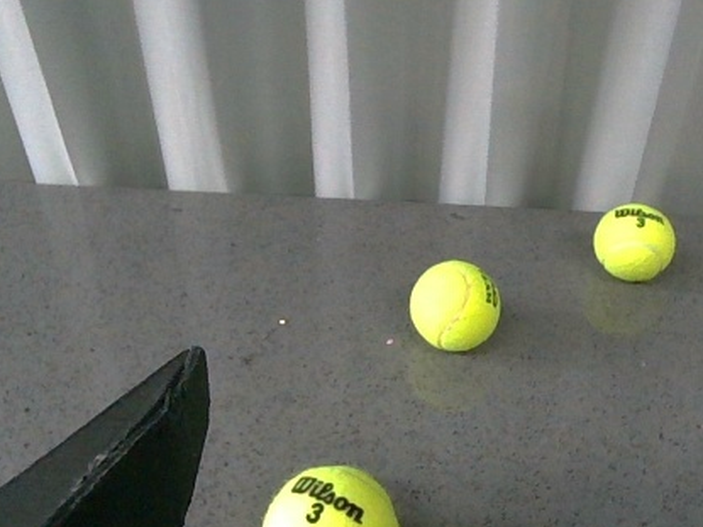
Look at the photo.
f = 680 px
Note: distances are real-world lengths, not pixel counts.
> how far the spot at (205, 492) from the spot at (505, 275)
A rough figure will do. Reply in plain English.
32 cm or so.
> Which is closer to where the photo was taken from, the spot at (261, 375) or the spot at (505, 275)? Reply in plain English.
Pretty sure it's the spot at (261, 375).
> What's the spatial distance between the spot at (525, 492) and the spot at (405, 355)? A rough figure will do. Reply in plain English.
14 cm
> Does the spot at (497, 100) appear closer to the camera than the spot at (205, 492) in this picture?
no
